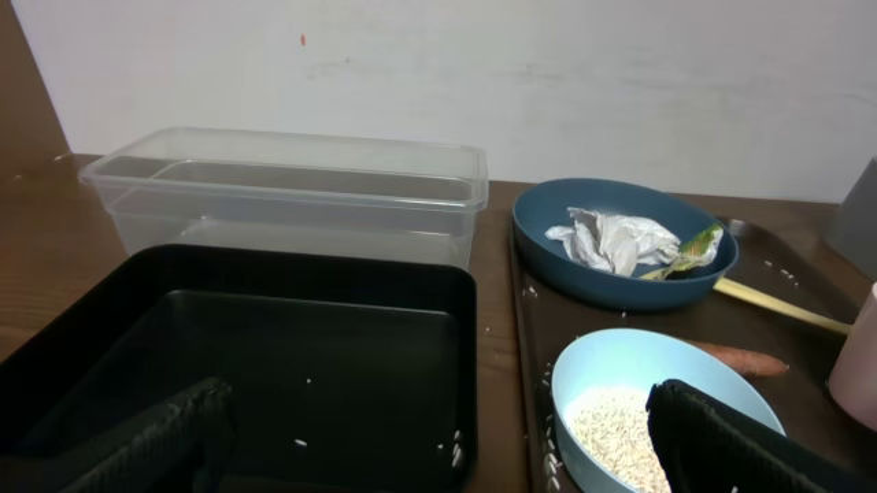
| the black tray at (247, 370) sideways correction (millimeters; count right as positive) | -133 |
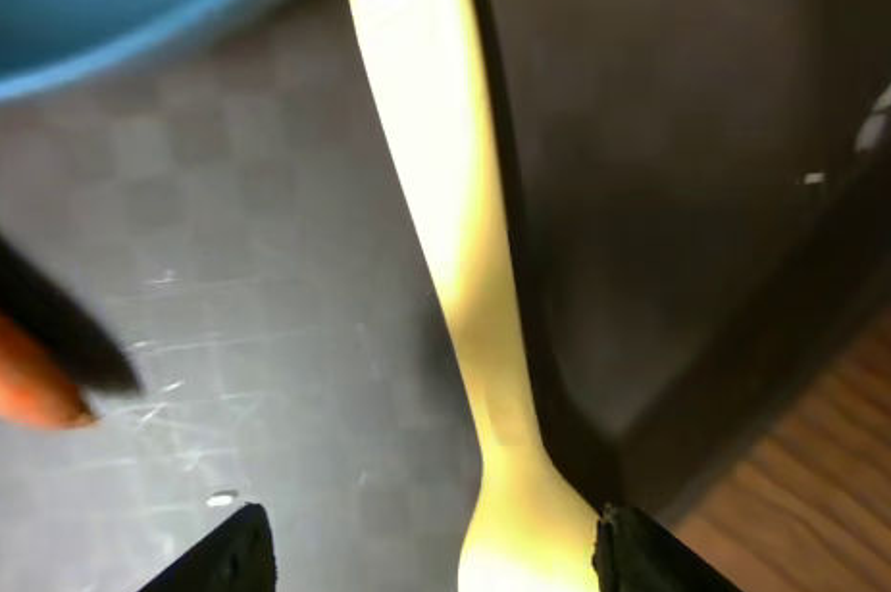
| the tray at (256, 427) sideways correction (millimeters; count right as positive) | -37 |
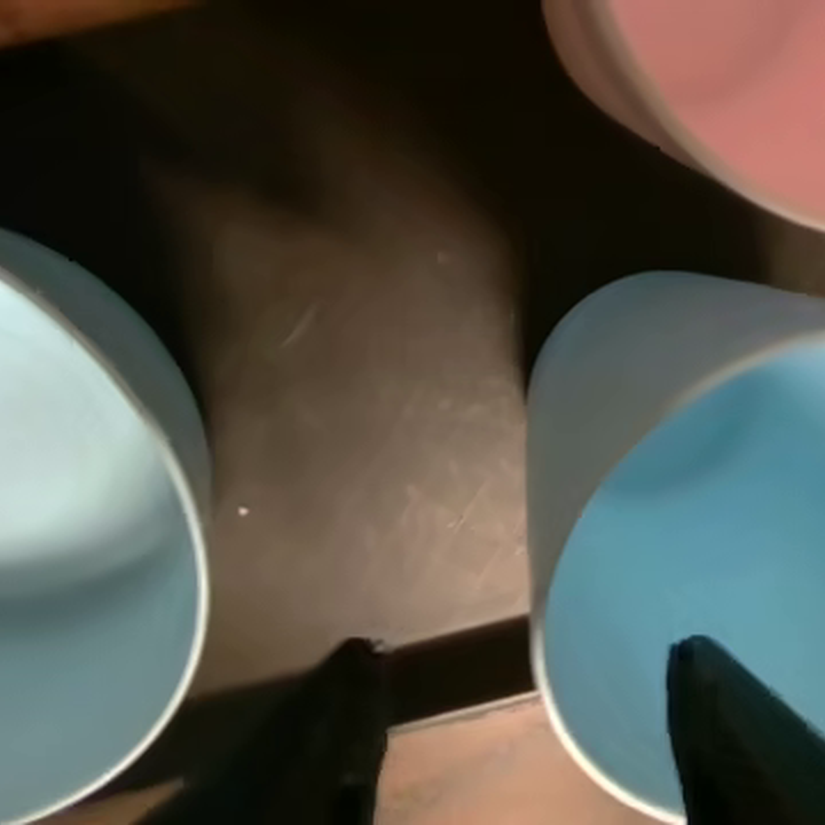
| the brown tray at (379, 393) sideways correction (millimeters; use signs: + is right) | -30 |
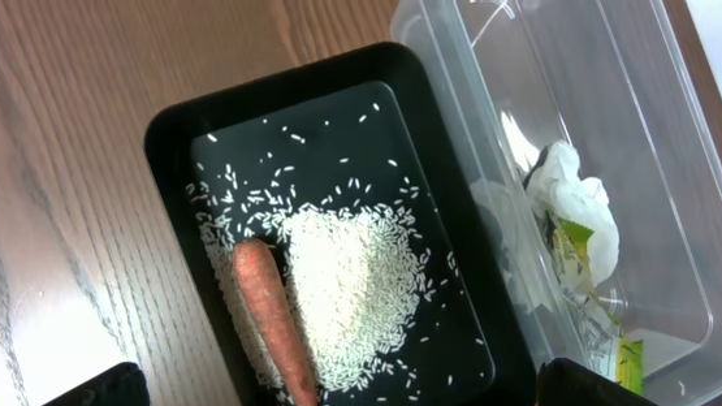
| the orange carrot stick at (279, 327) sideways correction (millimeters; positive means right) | -39 |
